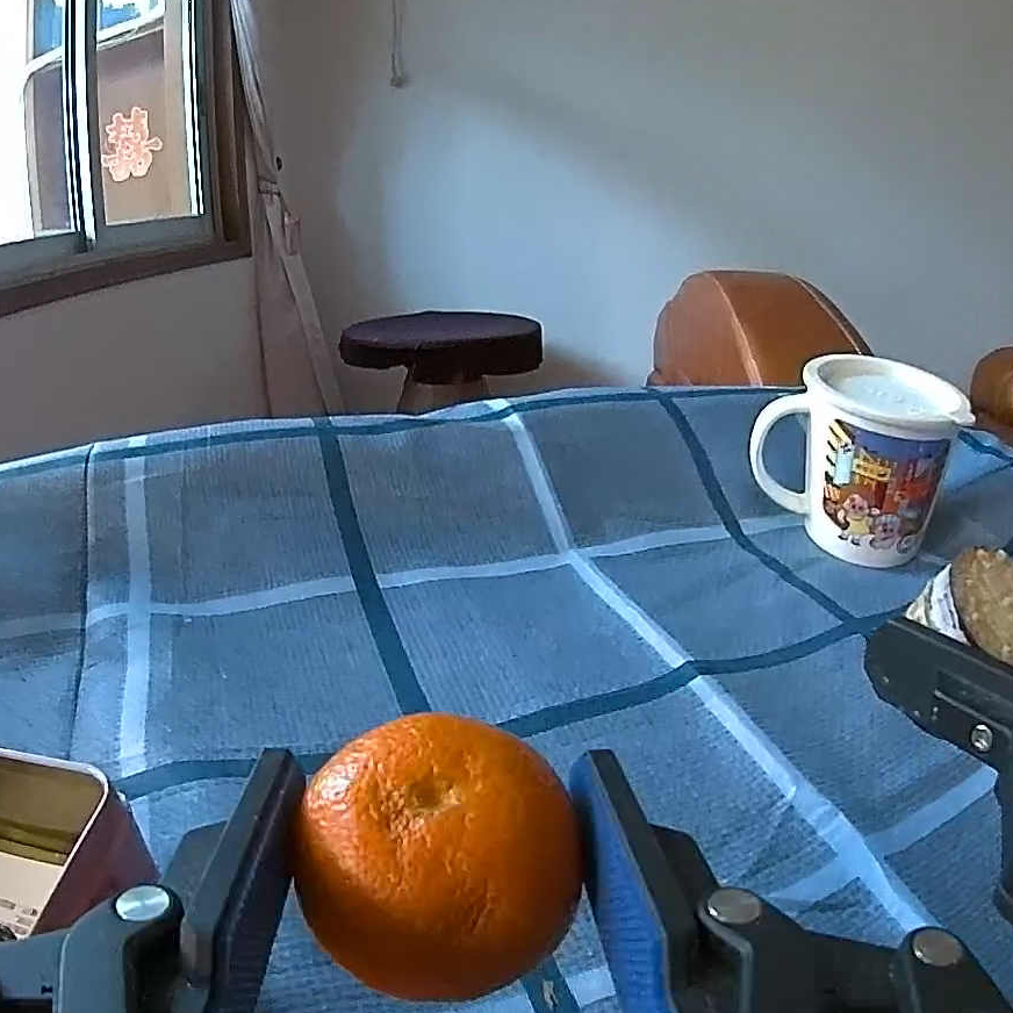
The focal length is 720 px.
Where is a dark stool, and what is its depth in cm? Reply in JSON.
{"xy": [446, 356], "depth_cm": 196.2}
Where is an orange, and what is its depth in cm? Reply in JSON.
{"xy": [433, 833], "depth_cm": 9.5}
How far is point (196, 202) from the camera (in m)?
1.971
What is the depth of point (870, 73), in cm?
159.7
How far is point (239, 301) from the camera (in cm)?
215.4
